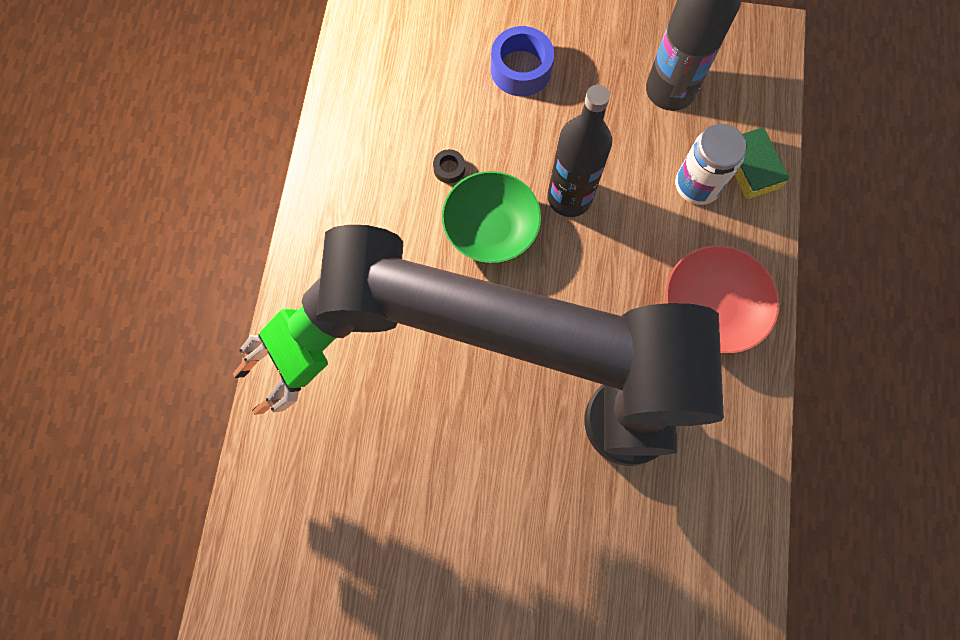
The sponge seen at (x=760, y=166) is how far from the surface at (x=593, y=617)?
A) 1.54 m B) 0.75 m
B
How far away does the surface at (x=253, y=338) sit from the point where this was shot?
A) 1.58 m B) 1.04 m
B
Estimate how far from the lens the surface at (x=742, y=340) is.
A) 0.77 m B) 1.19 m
B
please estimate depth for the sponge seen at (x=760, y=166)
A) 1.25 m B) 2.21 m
A
